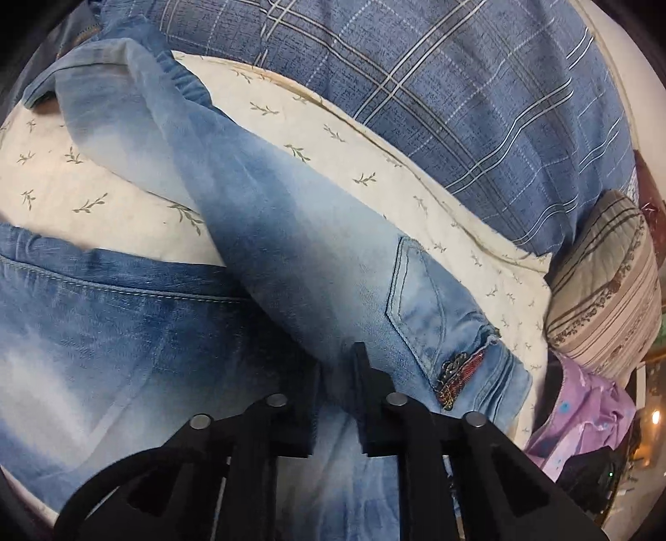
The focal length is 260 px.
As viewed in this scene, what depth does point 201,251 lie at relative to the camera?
11.9cm

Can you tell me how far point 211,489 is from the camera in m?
0.05

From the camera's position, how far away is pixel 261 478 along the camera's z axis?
0.05 m

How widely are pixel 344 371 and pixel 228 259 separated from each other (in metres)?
0.08

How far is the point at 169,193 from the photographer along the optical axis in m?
0.11

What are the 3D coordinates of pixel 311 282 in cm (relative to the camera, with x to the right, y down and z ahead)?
(-1.0, 0.0, 12.4)

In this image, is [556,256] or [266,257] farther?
[556,256]

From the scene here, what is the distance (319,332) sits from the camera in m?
0.12

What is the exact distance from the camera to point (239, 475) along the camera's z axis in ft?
0.16

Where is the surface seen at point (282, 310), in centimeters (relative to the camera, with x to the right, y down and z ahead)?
(-2.5, 1.4, 12.3)

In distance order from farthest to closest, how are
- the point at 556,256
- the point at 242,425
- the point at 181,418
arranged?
1. the point at 556,256
2. the point at 181,418
3. the point at 242,425

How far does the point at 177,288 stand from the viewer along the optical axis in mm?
110

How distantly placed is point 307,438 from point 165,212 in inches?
4.95

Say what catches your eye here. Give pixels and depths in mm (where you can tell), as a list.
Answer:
- back pocket (421, 304)
- cream leaf-print sheet (333, 125)
- jeans (291, 258): 124 mm
- blue plaid blanket (458, 83)

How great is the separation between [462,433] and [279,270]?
0.10 meters

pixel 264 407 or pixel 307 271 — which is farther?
pixel 307 271

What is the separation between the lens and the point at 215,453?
0.06m

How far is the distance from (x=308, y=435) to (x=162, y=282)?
0.10 m
